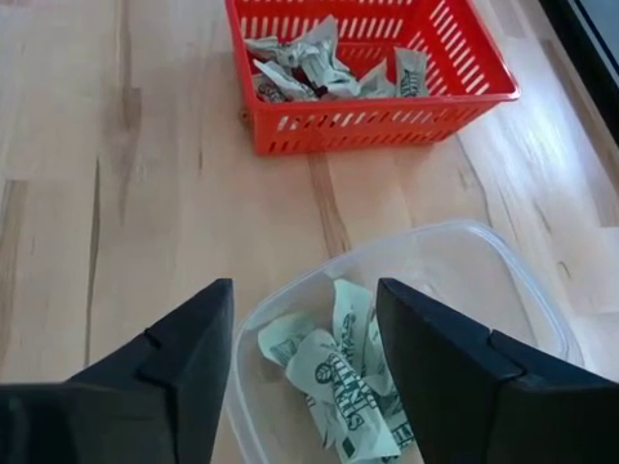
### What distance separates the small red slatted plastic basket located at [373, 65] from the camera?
296 mm

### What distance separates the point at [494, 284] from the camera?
247 mm

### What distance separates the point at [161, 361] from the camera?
62 mm

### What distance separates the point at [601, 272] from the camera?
269 mm

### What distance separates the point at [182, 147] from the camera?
234 mm

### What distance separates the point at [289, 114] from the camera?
202 mm

